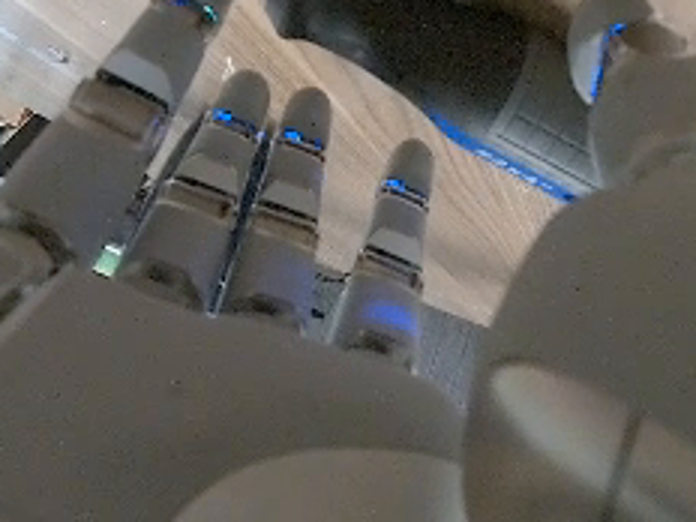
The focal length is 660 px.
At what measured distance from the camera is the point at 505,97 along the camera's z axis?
15.3cm

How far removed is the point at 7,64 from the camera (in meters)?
0.534

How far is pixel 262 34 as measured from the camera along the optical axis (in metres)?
0.249

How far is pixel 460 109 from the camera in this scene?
156 mm

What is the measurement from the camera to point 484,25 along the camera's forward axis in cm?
15.2

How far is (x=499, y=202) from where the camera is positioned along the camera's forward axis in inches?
14.01

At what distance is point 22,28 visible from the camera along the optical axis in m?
0.399

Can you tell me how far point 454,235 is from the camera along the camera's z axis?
1.629 ft
